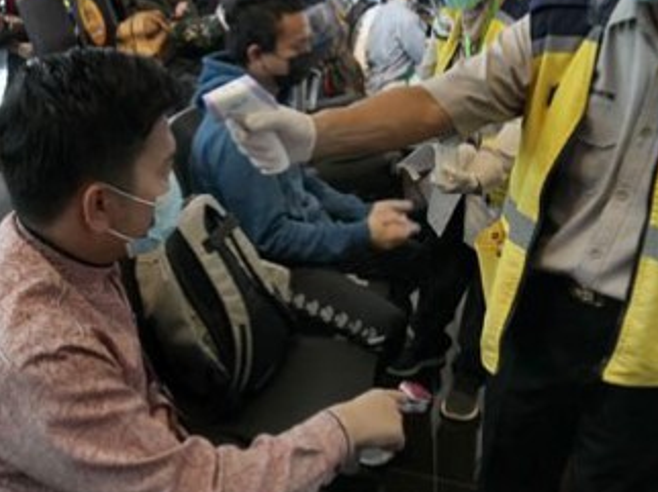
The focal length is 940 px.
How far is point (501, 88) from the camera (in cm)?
143.3
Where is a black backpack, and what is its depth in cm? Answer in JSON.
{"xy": [213, 309], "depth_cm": 164.3}
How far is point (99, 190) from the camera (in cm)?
116.1
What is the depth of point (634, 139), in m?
1.35
